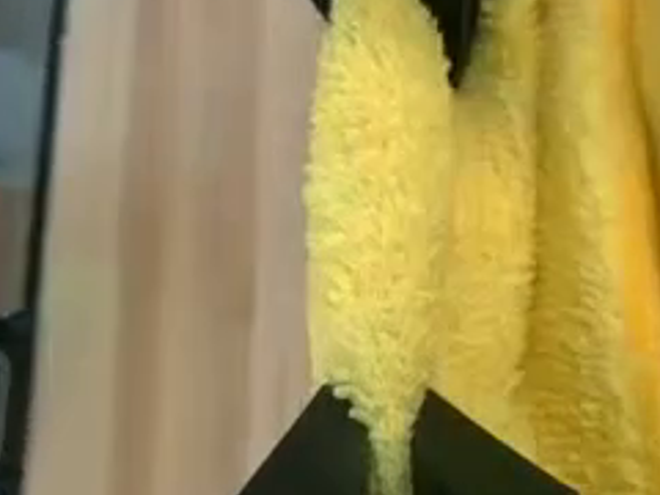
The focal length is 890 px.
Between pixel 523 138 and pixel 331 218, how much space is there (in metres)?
0.035

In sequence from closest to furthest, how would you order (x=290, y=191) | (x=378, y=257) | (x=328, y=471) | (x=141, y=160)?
1. (x=328, y=471)
2. (x=378, y=257)
3. (x=290, y=191)
4. (x=141, y=160)

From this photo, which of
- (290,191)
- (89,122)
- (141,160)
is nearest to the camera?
(290,191)

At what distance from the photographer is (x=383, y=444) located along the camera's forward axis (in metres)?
0.092

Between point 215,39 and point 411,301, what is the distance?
150mm

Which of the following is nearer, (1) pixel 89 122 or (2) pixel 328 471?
(2) pixel 328 471

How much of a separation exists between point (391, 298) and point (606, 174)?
0.038 metres

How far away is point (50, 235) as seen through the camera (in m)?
0.312

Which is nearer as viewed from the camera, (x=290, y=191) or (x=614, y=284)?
(x=614, y=284)

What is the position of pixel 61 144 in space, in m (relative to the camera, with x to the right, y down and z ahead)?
(-0.096, -0.037, 0.318)

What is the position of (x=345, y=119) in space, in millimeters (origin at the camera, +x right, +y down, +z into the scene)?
(2, -17, 118)

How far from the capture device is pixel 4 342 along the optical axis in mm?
317

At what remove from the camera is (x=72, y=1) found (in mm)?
335

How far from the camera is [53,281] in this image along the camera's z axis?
0.988ft

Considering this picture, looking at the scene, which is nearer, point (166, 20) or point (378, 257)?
point (378, 257)

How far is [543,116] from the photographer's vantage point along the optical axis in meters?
0.132

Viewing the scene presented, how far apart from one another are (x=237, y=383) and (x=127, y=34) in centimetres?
13.8

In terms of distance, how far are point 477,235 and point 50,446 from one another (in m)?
0.196

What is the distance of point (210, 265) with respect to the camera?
22.1cm

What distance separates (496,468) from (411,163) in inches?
1.83

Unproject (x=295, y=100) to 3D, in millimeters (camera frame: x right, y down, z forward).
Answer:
(-8, -33, 203)

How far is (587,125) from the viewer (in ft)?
0.416

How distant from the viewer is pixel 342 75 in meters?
0.122
